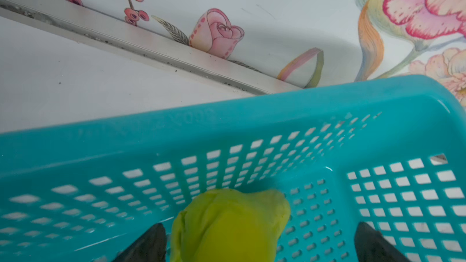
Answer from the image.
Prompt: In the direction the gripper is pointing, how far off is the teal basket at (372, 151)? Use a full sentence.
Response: Counting only the direction the gripper points, the teal basket at (372, 151) is ahead of the jaw tips by 0.074 m.

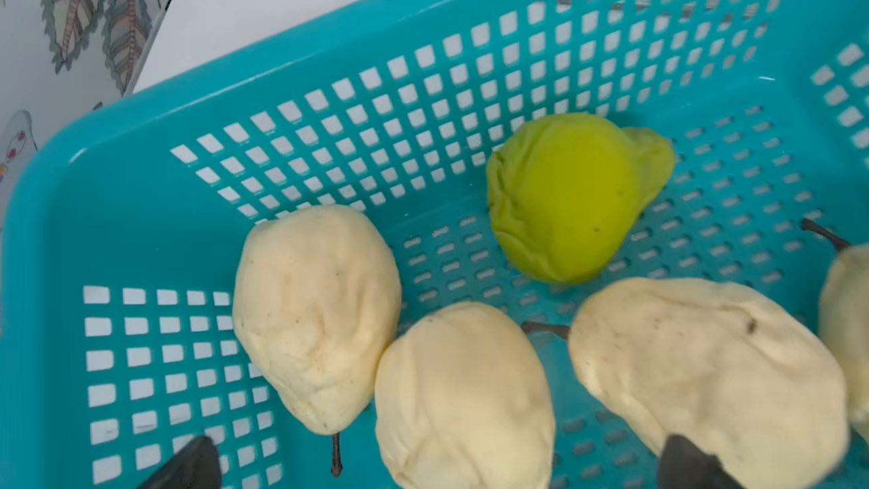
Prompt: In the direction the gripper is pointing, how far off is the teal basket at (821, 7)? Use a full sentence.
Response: Counting only the direction the gripper points, the teal basket at (821, 7) is ahead of the jaw tips by 0.139 m.

